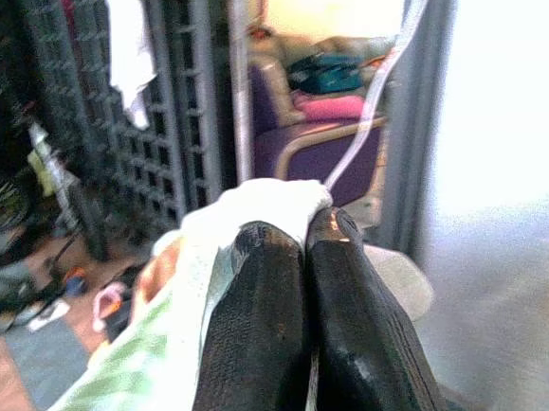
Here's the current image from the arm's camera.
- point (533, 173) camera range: 0.71 m
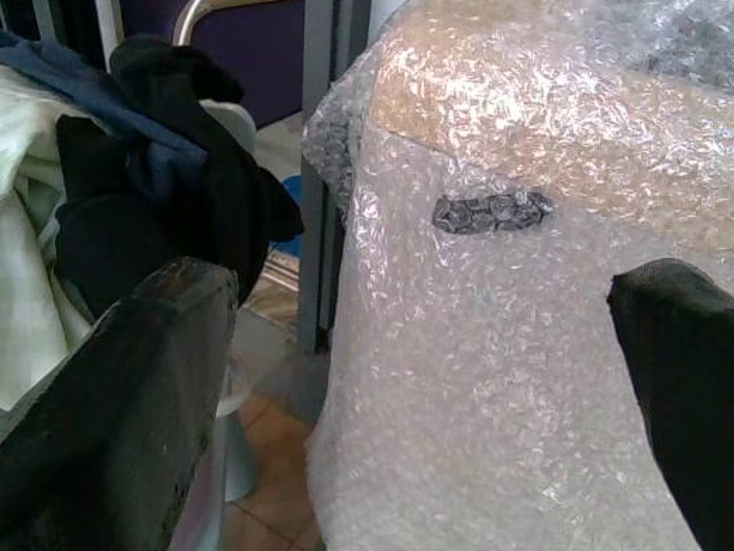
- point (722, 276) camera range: 0.21 m
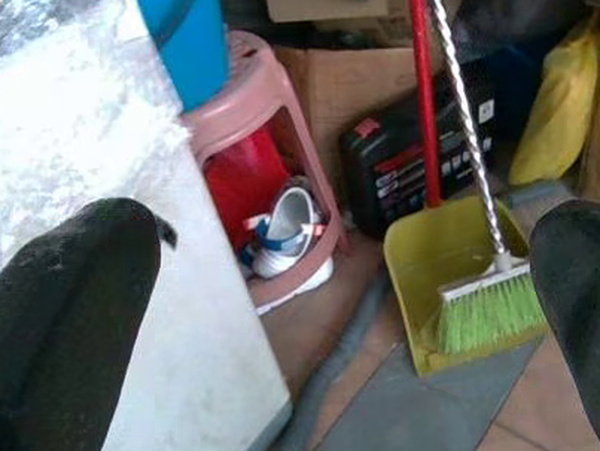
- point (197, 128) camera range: 0.83 m
